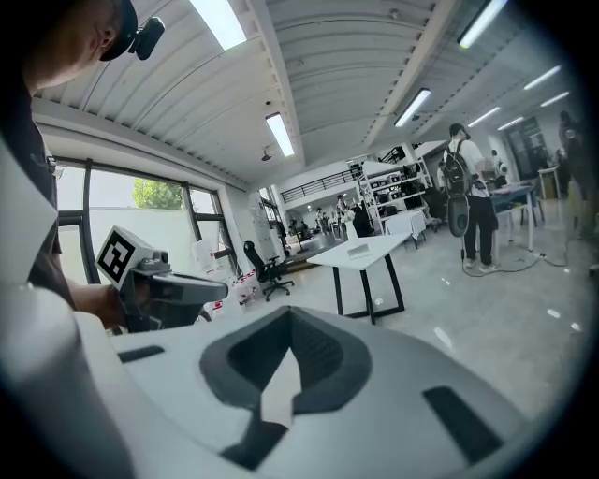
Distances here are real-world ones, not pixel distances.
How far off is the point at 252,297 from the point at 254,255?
84.3 cm

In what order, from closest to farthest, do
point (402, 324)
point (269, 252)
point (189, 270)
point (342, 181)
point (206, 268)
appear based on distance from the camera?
1. point (402, 324)
2. point (206, 268)
3. point (189, 270)
4. point (269, 252)
5. point (342, 181)

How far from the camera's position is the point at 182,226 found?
2056 millimetres

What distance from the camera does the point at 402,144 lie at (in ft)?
10.898

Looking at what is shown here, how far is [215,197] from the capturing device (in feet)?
10.171

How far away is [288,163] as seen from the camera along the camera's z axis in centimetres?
373.3

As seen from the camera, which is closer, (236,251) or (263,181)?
(236,251)

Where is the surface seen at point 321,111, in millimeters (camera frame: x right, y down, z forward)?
(530, -2270, 1999)

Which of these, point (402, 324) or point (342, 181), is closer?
point (402, 324)

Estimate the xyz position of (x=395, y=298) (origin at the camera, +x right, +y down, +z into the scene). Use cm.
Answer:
(117.4, 69.4, 131.5)

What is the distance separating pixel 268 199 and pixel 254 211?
6.784 feet

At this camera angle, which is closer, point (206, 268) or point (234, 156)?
point (206, 268)

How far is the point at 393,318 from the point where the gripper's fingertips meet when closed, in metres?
1.548

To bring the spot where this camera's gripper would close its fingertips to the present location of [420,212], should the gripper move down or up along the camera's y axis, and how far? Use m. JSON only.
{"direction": "up", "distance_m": 0.580}

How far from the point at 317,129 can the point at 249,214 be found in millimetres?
2343

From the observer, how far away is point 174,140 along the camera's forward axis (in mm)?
1477

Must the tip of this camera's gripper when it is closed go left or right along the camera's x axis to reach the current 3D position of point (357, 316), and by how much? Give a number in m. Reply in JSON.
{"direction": "right", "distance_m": 0.697}

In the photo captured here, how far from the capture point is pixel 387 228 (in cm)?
273.3

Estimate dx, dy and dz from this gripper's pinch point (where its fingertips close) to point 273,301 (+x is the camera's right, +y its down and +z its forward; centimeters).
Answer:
(-31.1, 106.1, 221.5)

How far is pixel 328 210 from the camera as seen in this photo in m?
5.131

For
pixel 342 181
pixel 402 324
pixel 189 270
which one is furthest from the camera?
pixel 342 181

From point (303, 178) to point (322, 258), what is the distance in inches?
185.05

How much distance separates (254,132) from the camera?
2.090m

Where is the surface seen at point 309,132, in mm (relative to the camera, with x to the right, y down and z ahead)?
(356, -2172, 2483)

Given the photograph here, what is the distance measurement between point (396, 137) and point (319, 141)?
2.736 m

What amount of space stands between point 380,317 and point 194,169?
3525mm

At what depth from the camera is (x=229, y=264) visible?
10.513 feet
